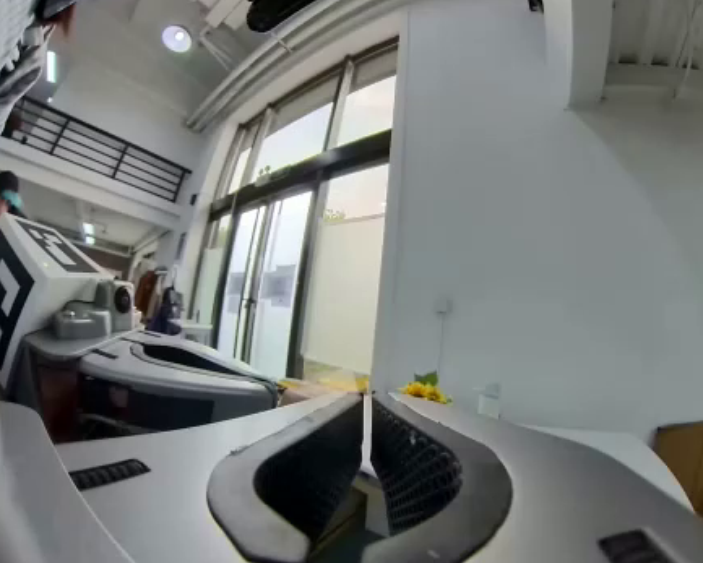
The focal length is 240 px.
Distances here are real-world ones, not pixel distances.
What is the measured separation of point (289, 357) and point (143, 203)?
4.889 meters

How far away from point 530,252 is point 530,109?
89.9 centimetres

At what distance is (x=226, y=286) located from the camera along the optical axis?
324.8 centimetres

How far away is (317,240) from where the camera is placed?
2.354m

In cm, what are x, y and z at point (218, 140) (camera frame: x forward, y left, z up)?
(430.1, 276.1, 287.2)

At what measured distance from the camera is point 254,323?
268.6 centimetres

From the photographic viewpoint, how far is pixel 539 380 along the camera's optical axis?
2.854 ft

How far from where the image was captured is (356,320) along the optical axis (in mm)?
1904

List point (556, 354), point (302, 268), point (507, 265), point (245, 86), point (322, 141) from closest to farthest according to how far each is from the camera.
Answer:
point (556, 354) → point (507, 265) → point (302, 268) → point (322, 141) → point (245, 86)

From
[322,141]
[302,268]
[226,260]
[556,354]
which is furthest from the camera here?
[226,260]

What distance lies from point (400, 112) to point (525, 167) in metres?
1.032

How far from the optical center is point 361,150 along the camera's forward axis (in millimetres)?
2106

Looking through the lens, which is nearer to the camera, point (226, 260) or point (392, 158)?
point (392, 158)

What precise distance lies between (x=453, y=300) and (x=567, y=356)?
590 millimetres

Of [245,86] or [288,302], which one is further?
[245,86]

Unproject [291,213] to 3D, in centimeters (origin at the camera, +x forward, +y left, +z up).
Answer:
(269.2, 68.4, 77.0)

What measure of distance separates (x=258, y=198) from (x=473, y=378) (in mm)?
3171

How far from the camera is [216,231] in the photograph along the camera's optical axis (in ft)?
13.028

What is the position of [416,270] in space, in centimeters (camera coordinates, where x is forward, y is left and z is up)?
(132.5, -35.9, 6.2)

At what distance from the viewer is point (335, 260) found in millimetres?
2166

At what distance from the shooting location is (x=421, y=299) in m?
1.277

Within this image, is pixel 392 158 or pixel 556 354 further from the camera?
pixel 392 158

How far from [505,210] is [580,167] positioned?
467mm
